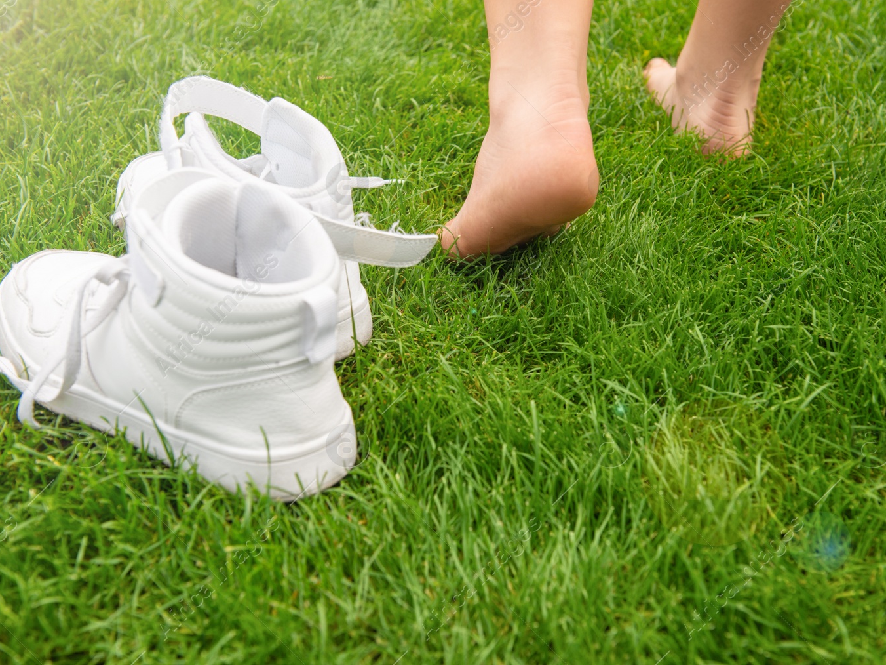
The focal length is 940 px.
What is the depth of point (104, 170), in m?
0.905
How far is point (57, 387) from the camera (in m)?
0.655
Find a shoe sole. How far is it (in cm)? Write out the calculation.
Pixel: (209, 452)
Endpoints: (1, 351), (337, 481)
Size in the image = √((337 − 1)² + (481 − 351)²) = 360 px
Real size ≈ 24.4 cm
Depth = focal length × real size / size in the image = 940 × 24.4 / 360 = 63.7 cm
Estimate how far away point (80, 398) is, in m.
0.666
